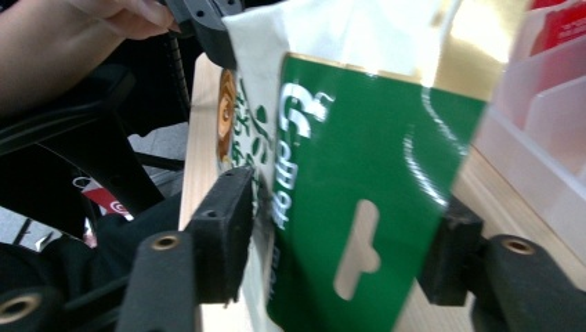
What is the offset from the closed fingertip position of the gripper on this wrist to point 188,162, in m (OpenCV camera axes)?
(-0.109, -0.010, 0.177)

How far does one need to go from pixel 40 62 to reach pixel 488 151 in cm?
38.1

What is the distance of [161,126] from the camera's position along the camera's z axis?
1326mm

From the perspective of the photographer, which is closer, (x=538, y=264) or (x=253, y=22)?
(x=538, y=264)

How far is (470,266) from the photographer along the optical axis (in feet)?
0.241

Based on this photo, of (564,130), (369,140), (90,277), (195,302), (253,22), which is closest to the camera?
(195,302)

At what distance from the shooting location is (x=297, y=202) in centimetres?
9.1

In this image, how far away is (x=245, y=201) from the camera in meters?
0.084

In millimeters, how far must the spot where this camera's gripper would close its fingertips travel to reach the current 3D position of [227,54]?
61

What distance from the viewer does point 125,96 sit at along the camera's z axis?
349mm

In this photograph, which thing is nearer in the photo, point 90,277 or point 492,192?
point 492,192

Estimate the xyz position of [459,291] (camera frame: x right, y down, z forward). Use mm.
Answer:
(43, 32, 76)

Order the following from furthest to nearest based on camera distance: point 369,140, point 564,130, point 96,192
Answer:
point 96,192 > point 564,130 > point 369,140

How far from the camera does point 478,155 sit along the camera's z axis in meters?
0.182

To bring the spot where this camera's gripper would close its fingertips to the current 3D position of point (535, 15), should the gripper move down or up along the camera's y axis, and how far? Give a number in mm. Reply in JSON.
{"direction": "up", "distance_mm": 69}

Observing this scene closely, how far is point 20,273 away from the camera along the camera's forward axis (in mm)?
265

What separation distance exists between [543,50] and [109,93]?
0.370m

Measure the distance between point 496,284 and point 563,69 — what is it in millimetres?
126

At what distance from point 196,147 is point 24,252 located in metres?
0.208

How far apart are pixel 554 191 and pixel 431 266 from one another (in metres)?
0.082

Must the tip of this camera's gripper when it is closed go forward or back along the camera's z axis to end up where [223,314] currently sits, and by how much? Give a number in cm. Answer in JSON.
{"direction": "forward", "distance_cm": 6.7}

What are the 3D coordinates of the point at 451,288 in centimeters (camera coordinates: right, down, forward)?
(4.0, 3.1, 7.6)

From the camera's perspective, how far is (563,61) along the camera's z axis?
13.3cm

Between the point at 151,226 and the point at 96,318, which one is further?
the point at 151,226

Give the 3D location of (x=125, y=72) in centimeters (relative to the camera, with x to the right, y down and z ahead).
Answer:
(-19.8, -11.0, 35.2)

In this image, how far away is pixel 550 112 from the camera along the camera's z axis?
0.411 ft

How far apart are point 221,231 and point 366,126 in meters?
0.042
